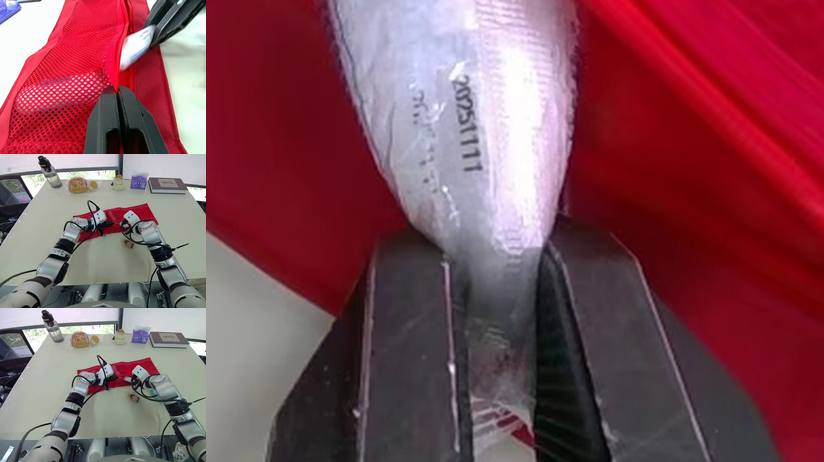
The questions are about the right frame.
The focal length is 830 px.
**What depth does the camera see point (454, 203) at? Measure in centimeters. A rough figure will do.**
8

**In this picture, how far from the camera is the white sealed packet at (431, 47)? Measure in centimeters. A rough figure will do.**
8

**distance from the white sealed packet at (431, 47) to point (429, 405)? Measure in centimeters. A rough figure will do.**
4

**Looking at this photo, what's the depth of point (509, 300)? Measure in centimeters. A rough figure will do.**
8

